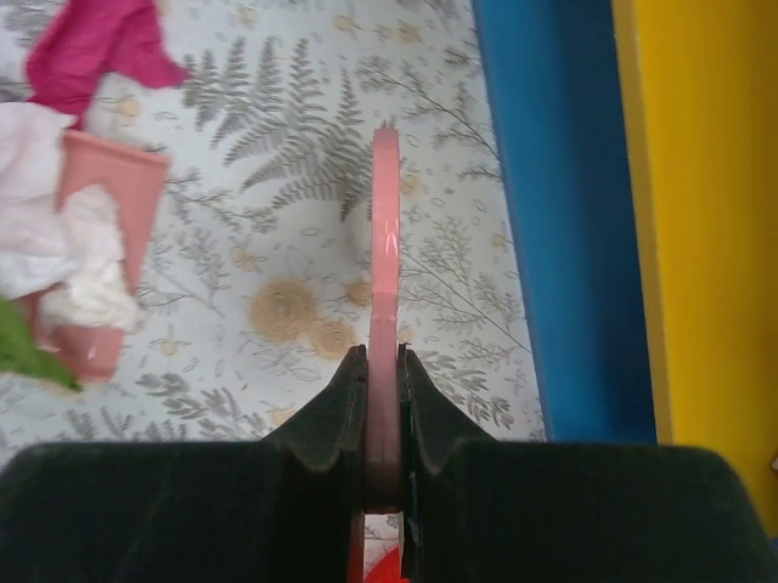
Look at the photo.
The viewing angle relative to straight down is 16°.
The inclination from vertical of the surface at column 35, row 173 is 48°.
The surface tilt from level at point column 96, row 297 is 3°.
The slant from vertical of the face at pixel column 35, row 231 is 58°.
